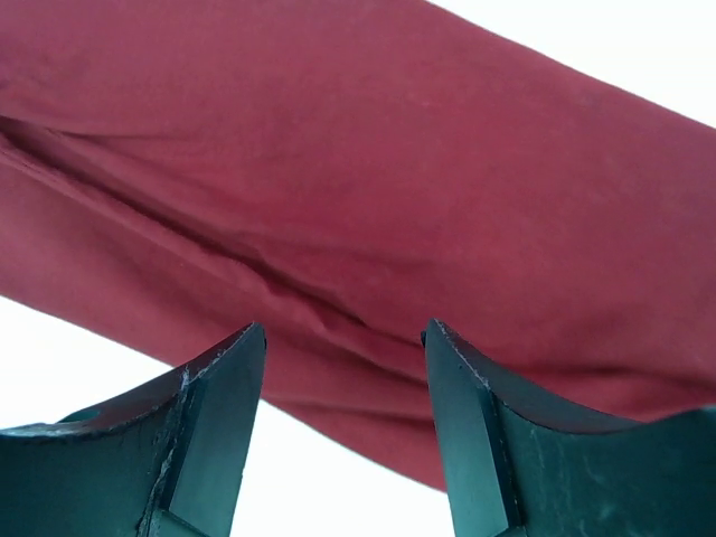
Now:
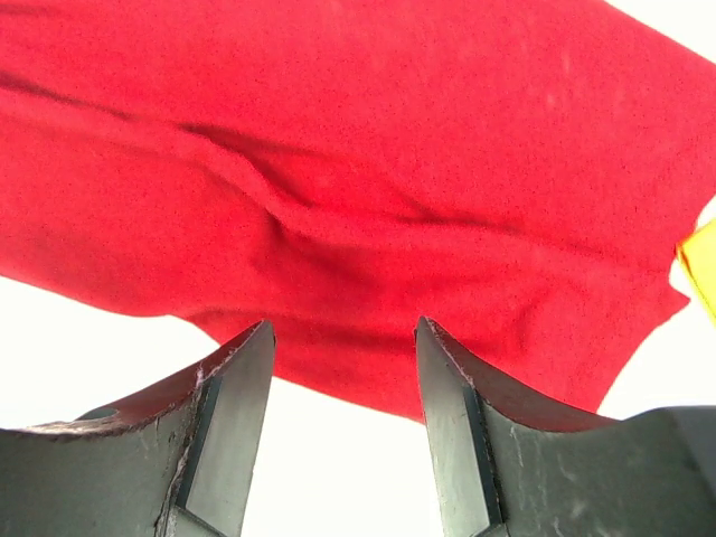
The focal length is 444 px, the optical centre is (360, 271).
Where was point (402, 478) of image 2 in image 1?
out of view
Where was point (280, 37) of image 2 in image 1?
[357, 168]
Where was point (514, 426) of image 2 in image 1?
on the gripper
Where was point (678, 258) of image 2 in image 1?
out of view
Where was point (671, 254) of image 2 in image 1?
out of view
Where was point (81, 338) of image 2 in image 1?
hidden
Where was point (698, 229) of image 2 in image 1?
out of view
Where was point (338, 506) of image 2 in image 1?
out of view
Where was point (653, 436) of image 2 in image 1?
on the gripper
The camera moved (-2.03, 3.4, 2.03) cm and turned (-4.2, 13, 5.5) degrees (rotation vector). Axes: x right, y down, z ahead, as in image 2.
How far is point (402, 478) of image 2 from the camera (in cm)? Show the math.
In image 1: out of view, so can't triangulate
Depth ≈ 23.6 cm
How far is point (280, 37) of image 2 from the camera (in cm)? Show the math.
In image 1: (357, 168)
Lens distortion: small
Corrected for the turn = (357, 168) rotated by (4.2, -13, -5.5) degrees = (241, 135)
Shift in y = 135 − 37 = 98 px
Pixels from centre = 135 − 271 = -136 px
Depth = (focal length × move down − pixels from centre × move ahead) ÷ shift = (444 × 3.4 − (-136) × 2.03) ÷ 98 = (1509.6 − (-276.08)) ÷ 98 = 1785.68 ÷ 98 = 18.2 cm
